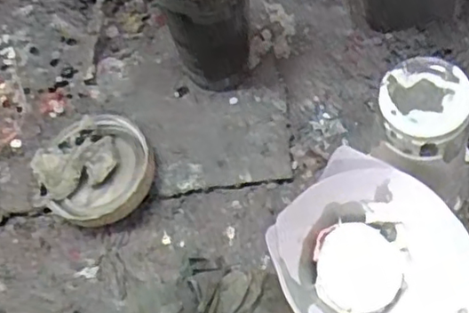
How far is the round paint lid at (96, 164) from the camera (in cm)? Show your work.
Edges: (32, 171), (155, 171)
Physical span ≈ 11.1 cm
Span in the image = 155 - 32 = 123 px
Focal length ≈ 640 px
Distance from the camera = focal length × physical span / span in the image = 640 × 11.1 / 123 = 57.8 cm
